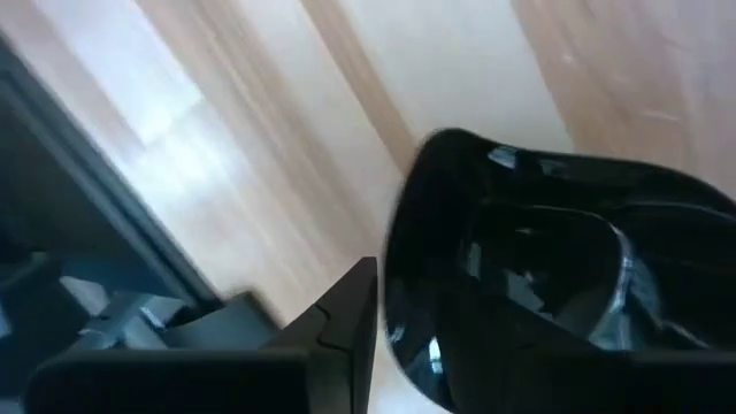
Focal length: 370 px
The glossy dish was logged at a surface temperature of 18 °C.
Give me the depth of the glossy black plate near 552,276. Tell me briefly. The distance between the lens and the glossy black plate near 552,276 is 108 mm.
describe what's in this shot A blurry wrist-camera view of a glossy black dish on a light striped wood surface, with dark gripper parts along the bottom and some dark blue-grey equipment at the left.
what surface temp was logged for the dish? 18 °C
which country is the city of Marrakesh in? Morocco
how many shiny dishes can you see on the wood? just one
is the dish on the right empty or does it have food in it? No food is visible in it, it looks empty.
